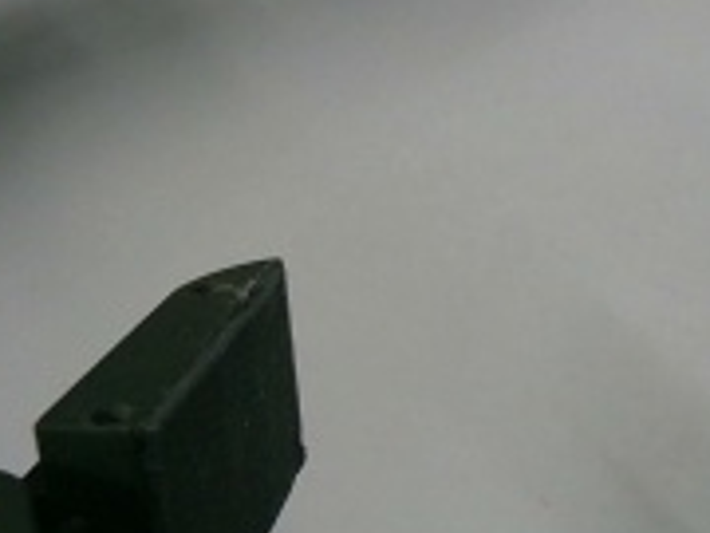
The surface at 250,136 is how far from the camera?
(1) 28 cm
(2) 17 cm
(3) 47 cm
1
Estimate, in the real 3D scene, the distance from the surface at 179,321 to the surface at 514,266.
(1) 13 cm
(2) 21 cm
1
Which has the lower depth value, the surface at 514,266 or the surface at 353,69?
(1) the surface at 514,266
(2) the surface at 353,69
1
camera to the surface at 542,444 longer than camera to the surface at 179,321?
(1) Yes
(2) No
1
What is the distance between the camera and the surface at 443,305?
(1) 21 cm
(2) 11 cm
1
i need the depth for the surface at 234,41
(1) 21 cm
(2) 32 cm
2
